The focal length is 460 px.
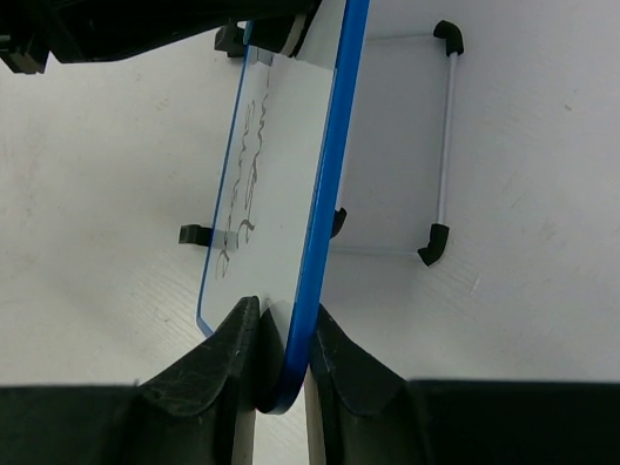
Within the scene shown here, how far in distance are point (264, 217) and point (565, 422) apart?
0.142 m

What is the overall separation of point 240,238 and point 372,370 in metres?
0.128

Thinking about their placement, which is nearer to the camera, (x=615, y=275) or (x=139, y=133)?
(x=615, y=275)

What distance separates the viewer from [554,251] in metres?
0.272

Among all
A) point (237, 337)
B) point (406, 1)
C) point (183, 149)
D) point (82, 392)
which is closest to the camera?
point (82, 392)

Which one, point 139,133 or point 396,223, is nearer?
point 396,223

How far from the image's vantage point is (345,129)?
0.399 ft

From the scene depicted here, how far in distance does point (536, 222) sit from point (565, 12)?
13.2 cm

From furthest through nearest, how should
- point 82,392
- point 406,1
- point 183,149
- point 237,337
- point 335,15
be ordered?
point 183,149 → point 406,1 → point 335,15 → point 237,337 → point 82,392

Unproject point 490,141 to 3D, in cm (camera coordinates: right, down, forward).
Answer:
(11.1, -5.6, 29.2)

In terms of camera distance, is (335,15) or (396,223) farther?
(396,223)

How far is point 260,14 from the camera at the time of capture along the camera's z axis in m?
0.151

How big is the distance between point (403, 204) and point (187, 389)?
24.2cm

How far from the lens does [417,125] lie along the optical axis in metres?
0.306

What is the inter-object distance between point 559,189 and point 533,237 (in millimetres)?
32

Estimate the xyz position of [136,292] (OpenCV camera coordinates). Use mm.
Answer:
(-132, 46, 344)

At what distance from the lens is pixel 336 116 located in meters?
0.121

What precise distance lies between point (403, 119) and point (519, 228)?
10.0 centimetres

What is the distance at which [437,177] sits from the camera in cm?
29.7

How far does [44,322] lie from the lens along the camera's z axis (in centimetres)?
36.4

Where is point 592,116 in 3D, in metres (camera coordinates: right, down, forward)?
(0.165, -0.067, 0.279)

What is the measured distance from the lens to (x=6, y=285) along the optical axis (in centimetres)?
38.1

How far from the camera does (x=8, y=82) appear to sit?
421 mm
